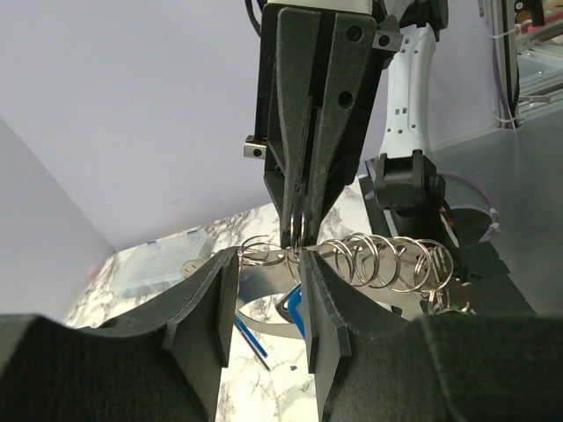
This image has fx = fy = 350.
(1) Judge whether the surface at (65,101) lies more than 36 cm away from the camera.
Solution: Yes.
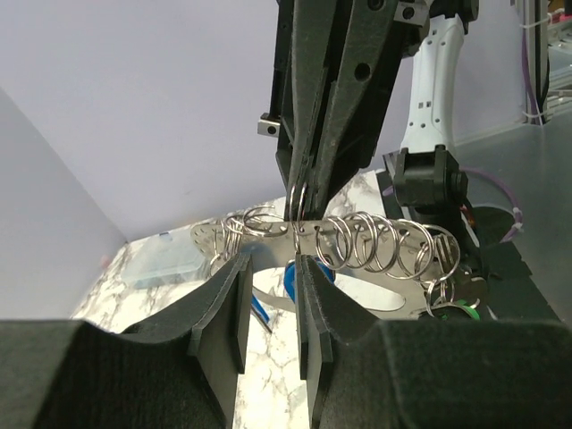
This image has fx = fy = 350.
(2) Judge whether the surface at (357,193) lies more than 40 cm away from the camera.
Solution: Yes.
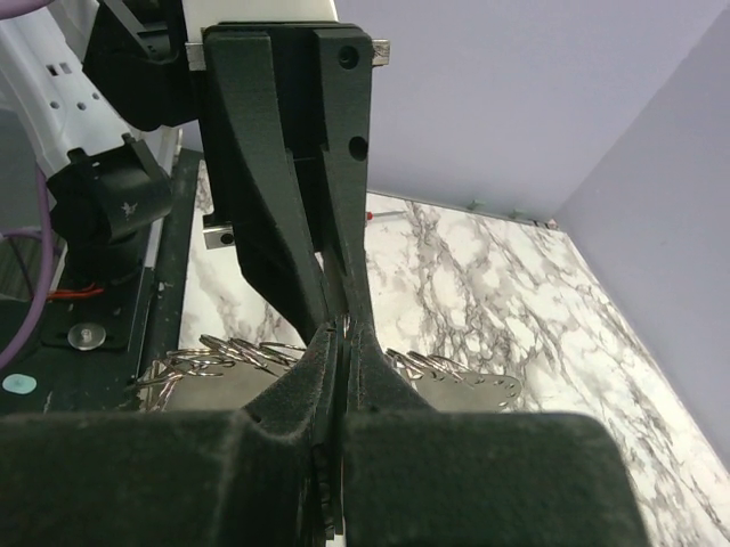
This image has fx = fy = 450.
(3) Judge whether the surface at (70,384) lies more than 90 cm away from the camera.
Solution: No.
